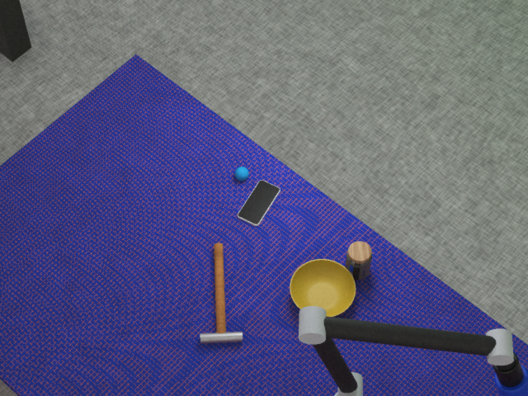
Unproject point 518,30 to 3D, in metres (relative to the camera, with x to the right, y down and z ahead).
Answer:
(1.030, -0.676, 4.664)

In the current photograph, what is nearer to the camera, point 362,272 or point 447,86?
point 362,272

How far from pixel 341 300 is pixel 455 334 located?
547 millimetres

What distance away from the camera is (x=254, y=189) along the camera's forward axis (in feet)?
10.702

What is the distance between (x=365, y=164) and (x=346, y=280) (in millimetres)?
1286

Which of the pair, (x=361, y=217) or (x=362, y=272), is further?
(x=361, y=217)

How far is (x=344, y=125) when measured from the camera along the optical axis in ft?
14.477

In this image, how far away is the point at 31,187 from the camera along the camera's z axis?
128.78 inches

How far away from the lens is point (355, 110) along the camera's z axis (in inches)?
175.19

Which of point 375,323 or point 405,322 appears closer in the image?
point 375,323

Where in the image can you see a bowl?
[322,286]

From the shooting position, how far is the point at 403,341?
8.359 feet

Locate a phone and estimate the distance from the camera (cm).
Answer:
[258, 203], 323.8 cm

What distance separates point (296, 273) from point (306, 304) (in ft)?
0.280

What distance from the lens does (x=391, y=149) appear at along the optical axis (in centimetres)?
435.6

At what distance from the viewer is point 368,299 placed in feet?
10.140

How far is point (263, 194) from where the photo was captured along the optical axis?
325.3cm

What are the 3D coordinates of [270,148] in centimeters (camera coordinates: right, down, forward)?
(2.3, -18.9, 435.7)

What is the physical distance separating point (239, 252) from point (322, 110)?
55.39 inches
